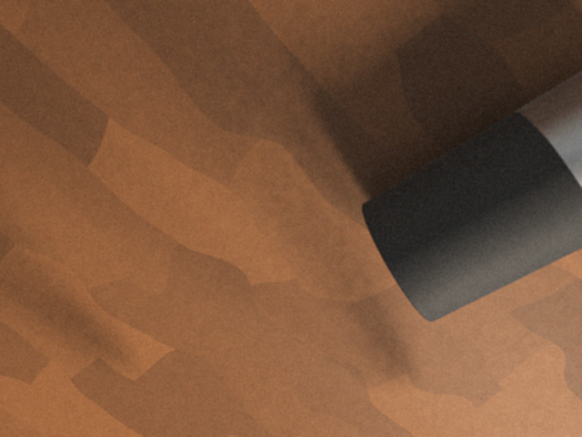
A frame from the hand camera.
What's the camera's distance to the battery @ (486, 207) in m? 0.075 meters.
the depth at the surface at (13, 332) in m? 0.122 meters.
In three-dimensional space, how far apart are the battery @ (486, 207) and the surface at (204, 366) in m? 0.084 meters.
I want to know how far the surface at (340, 339) is from the camera. [m] 0.119 meters.
the depth at the surface at (20, 143) in m? 0.098 meters.
If I'm looking through this camera, how far away is the surface at (204, 366) in m? 0.125 meters.
Tell me the distance between the camera and the surface at (409, 11). [m] 0.084 meters.
